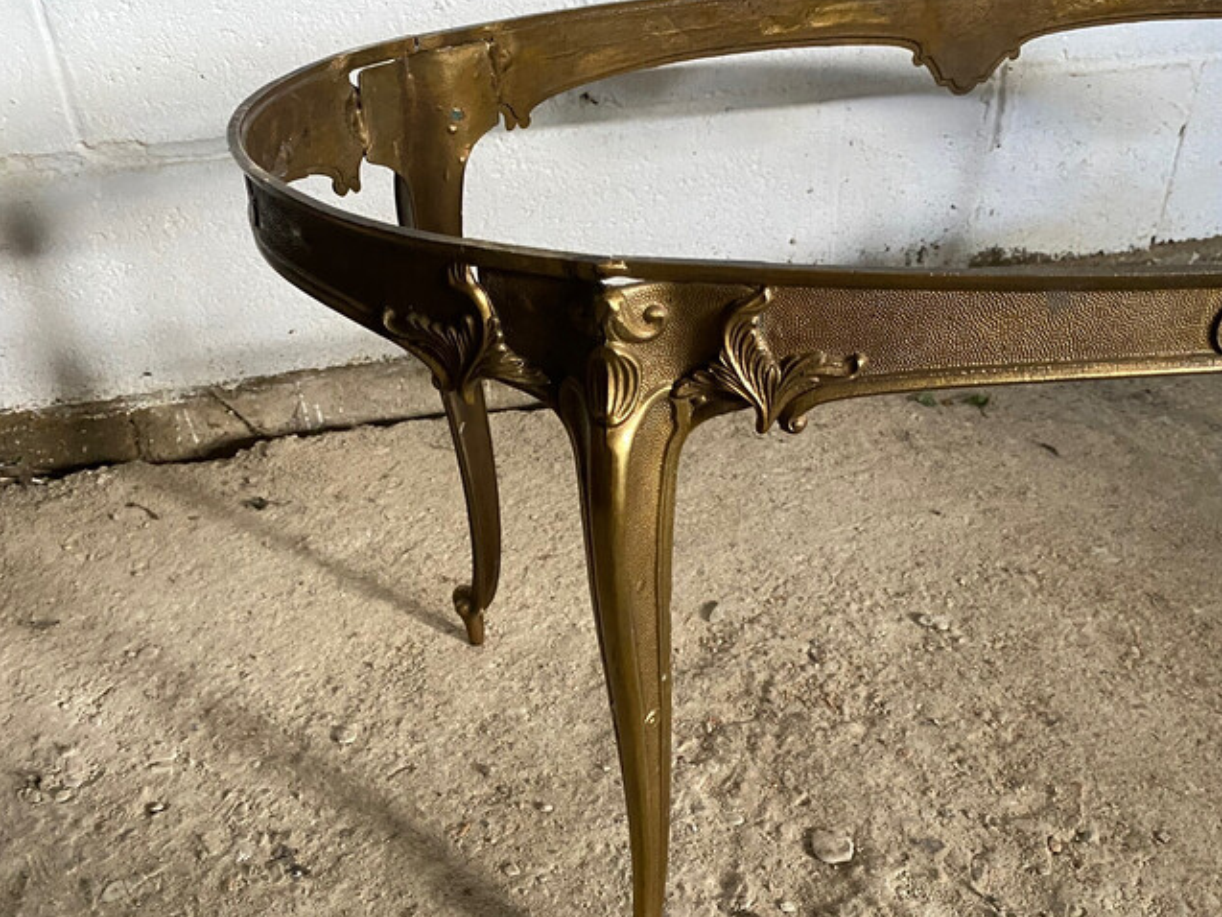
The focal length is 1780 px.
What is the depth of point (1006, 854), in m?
1.147
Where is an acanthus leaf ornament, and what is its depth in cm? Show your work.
Position in the image: (764, 369)
Endpoints: (674, 386), (858, 373)
Size in pixels = √((858 − 674)² + (386 − 373)²) = 184 px
Physical size ≈ 8.9 cm
Depth = focal length × physical size ÷ size in pixels = 1780 × 8.9 ÷ 184 = 86.1 cm
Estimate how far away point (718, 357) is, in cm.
85.3
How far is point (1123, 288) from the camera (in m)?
0.855
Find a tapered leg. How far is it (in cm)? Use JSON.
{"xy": [632, 632], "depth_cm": 92.3}
